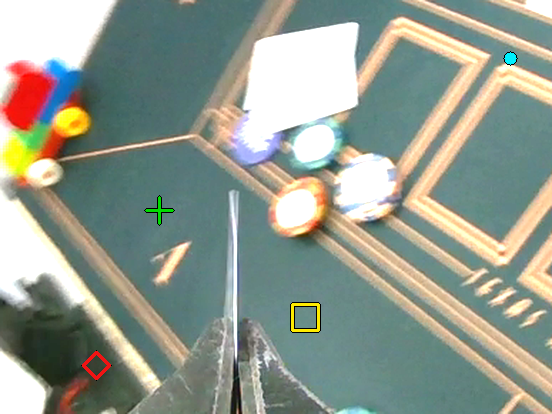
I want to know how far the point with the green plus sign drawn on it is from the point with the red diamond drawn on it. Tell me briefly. Roughly 15.7cm in a straight line.
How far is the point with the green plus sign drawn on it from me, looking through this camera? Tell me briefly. 57.2cm from the camera.
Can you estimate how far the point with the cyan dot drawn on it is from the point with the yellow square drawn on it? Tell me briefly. roughly 22.3cm
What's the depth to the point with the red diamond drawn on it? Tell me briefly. Its depth is about 56.7cm.
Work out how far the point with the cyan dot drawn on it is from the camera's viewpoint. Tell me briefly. Maybe 41.8cm.
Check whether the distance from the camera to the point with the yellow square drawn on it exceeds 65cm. no
